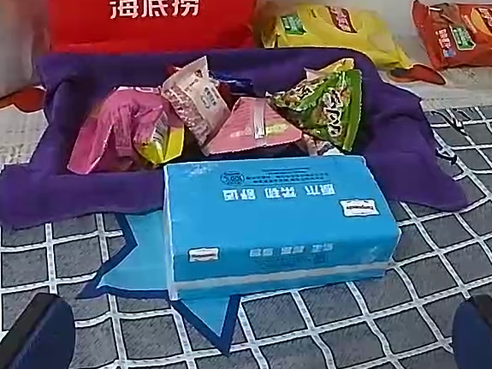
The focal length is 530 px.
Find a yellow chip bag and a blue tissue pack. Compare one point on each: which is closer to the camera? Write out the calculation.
Yellow chip bag: pixel (304, 24), depth ≈ 63.3 cm
Blue tissue pack: pixel (251, 225), depth ≈ 34.1 cm
Comparison: 34.1 < 63.3
Answer: blue tissue pack
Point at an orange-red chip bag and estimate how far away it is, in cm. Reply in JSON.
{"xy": [455, 32], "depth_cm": 69.6}
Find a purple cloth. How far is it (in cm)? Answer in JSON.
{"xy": [32, 194], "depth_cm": 38.0}
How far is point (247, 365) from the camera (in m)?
0.32
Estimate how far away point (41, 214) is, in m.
0.39
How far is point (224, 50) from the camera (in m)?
0.58
